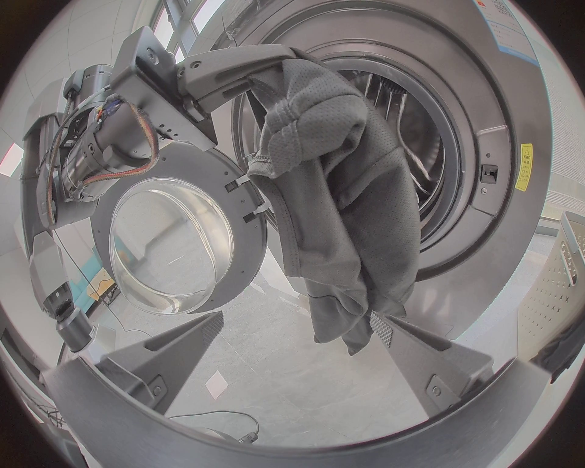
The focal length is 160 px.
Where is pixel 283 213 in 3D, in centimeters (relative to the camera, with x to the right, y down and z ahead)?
(-0.6, -1.4, 10.9)

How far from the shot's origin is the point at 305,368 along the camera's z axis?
0.399 meters

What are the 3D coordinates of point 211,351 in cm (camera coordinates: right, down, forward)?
(-34.7, 50.2, 53.3)

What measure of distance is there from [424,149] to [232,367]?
0.949 meters

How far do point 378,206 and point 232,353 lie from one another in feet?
2.313

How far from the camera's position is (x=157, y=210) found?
25.6 cm

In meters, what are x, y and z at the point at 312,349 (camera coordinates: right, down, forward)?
(0.064, 0.377, 0.443)

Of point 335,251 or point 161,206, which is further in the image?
point 161,206

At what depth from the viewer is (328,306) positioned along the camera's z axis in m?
0.213

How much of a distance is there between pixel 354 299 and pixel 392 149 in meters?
0.158

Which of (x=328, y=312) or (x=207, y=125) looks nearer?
(x=207, y=125)

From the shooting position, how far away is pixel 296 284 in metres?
0.584

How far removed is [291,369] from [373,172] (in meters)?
0.572

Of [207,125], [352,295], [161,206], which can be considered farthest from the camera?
[161,206]

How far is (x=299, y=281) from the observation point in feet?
1.778

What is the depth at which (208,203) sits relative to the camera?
0.300 m

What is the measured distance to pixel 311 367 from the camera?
39.5 centimetres

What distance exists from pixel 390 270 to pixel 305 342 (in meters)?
0.478

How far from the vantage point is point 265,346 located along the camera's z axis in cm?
50.1

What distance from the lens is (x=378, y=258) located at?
13.2 centimetres

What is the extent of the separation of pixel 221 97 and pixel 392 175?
0.126m

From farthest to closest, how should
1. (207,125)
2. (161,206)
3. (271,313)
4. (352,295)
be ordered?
(271,313), (161,206), (352,295), (207,125)
